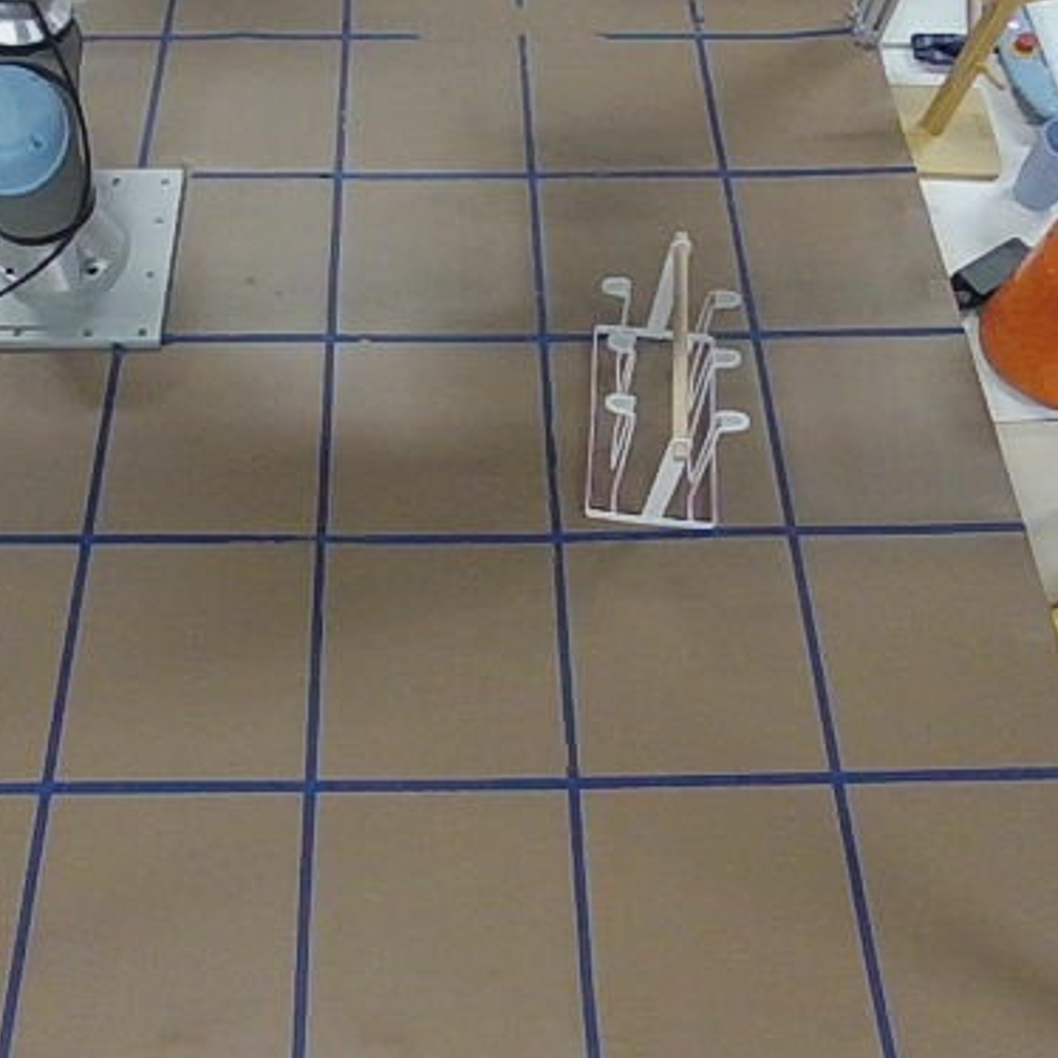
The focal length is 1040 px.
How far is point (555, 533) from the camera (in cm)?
106.2
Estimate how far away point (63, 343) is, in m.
1.178
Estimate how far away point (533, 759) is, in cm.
95.4
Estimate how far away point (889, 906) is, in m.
0.891
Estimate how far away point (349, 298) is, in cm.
120.8
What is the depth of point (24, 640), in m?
1.011
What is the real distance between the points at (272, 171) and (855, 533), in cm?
79.3
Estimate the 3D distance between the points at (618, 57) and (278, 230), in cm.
52.0
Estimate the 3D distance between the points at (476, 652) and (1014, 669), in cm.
50.8
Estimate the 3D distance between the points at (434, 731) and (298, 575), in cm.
20.2
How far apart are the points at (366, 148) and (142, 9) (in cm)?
41.0
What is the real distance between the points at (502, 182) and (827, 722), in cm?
71.1
